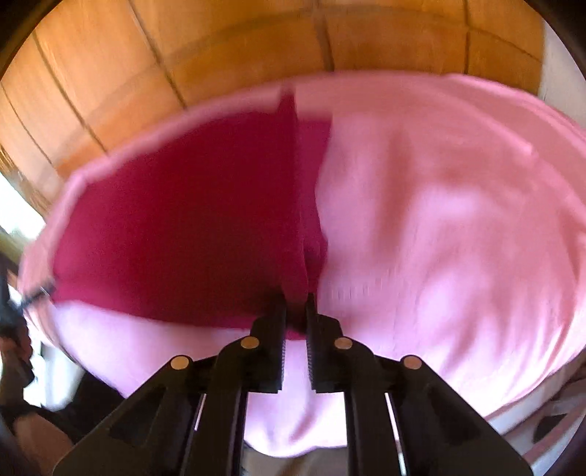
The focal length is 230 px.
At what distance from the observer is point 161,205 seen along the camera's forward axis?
0.194 metres

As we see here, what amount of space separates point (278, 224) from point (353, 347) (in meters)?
0.097

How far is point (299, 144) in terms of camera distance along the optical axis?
19.1 centimetres

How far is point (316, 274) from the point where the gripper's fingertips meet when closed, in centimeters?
2.5

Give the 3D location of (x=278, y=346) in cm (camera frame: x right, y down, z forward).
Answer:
(-0.5, 3.6, 7.5)

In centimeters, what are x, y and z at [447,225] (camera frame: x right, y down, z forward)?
(11.1, -1.4, 13.3)

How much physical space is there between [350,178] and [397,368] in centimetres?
15.1

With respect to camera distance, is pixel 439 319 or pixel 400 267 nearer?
pixel 439 319

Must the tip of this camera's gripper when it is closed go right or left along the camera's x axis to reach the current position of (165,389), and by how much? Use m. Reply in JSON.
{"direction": "left", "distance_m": 0.040}

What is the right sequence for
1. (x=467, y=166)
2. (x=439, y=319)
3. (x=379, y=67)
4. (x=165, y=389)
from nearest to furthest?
(x=165, y=389) < (x=439, y=319) < (x=467, y=166) < (x=379, y=67)

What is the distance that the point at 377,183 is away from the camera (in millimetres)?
169

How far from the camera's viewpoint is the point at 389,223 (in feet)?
0.485

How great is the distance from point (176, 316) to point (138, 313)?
0.135ft

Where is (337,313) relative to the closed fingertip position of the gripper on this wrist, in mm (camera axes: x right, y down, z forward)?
(26, 3, -3)

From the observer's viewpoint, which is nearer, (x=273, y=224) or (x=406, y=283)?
(x=406, y=283)

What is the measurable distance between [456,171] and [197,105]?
23.26 inches

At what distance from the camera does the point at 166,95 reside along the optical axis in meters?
0.432

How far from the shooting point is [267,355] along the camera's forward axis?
72 millimetres

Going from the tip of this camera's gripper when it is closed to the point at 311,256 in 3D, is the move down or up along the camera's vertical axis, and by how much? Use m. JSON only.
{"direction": "up", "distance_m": 0.029}

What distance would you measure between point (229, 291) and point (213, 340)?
1.32 inches

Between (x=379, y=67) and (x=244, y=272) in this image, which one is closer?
(x=244, y=272)

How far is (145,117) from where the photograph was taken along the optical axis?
47.6 cm

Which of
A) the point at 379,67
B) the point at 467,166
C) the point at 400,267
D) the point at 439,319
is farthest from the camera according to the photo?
the point at 379,67

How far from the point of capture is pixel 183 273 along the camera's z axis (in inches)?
5.87

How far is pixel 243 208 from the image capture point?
0.166 metres

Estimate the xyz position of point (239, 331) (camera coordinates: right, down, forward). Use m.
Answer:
(-0.031, 0.051, 0.124)
